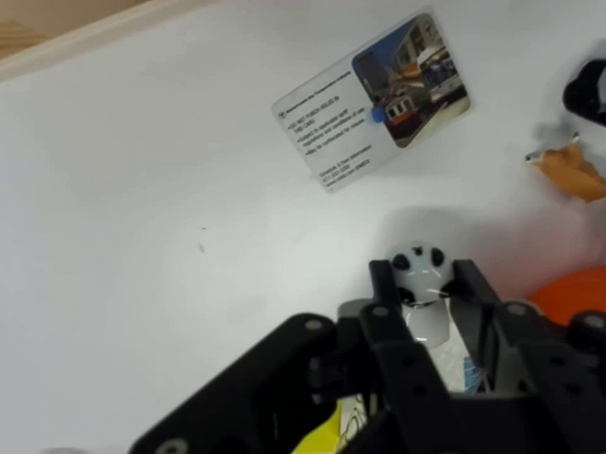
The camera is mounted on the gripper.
(1) What's the distance to the printed card seen at (375, 101) from the camera position, in cm? Just the number.
Solution: 21.9
(2) From where this photo was taken, how far away is the toy panda seen at (422, 278), in cm? Just the number.
Solution: 15.6
(3) Determine the distance from the toy panda seen at (422, 278) to the printed card seen at (375, 101). Report lengths in cm. Just the number.
Solution: 10.1
